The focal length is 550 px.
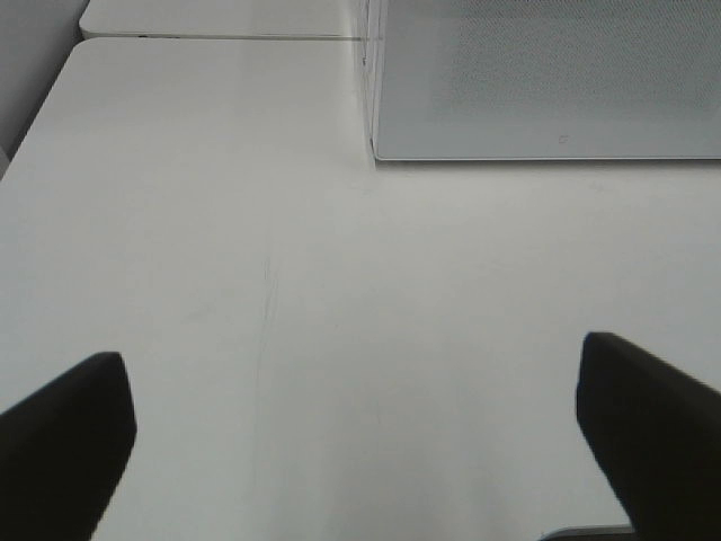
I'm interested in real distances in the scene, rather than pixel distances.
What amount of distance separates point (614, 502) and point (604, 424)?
10.98 inches

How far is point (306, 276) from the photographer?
17.55 inches

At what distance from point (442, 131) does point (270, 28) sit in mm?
318

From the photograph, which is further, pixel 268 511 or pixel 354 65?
pixel 354 65

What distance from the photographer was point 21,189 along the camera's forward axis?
0.50 metres

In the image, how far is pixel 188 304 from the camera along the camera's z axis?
0.43m

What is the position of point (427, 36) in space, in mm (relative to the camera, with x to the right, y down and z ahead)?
(53, -161, 429)

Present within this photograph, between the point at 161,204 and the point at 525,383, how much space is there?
337 mm

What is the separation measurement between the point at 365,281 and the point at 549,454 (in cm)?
17.9

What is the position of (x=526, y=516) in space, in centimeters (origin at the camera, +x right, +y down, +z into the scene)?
(10.0, 16.1, 33.3)

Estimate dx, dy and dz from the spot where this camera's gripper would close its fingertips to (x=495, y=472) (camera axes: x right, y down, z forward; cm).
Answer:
(8.5, 11.0, 22.8)

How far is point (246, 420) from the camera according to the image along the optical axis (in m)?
0.37

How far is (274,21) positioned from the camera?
2.328ft

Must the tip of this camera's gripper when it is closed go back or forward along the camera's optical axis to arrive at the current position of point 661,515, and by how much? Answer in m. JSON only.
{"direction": "back", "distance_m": 0.026}

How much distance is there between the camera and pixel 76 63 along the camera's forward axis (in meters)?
0.64

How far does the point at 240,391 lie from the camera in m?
0.38

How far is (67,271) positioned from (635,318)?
0.44 meters

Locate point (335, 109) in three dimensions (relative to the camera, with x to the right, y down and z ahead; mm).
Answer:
(-25, -145, 593)

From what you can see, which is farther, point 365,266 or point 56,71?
point 56,71

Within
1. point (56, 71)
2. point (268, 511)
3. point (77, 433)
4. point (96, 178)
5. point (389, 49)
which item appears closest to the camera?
point (77, 433)

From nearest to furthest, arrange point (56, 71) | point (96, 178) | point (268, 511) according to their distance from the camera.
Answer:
point (268, 511), point (96, 178), point (56, 71)

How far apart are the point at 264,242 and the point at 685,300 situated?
0.34 metres

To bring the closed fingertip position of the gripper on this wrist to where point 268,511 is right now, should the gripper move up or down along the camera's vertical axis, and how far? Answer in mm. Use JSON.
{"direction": "down", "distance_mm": 125}

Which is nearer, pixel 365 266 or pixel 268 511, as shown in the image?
pixel 268 511

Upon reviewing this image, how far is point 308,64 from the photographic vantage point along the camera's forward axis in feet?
2.13

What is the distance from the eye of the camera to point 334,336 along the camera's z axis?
411 millimetres

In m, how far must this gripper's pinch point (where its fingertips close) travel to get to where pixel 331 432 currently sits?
0.26
